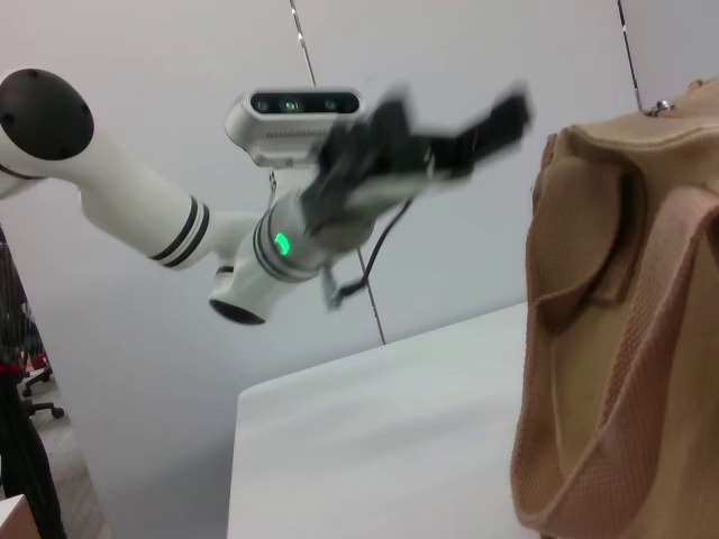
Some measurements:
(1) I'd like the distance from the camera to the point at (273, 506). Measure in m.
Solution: 0.50 m
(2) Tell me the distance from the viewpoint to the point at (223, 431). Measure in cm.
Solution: 85 cm
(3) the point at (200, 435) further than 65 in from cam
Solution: No
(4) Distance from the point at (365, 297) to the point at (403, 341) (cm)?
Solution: 7 cm
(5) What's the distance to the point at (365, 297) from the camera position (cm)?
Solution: 86 cm
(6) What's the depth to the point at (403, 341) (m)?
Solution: 0.85 m
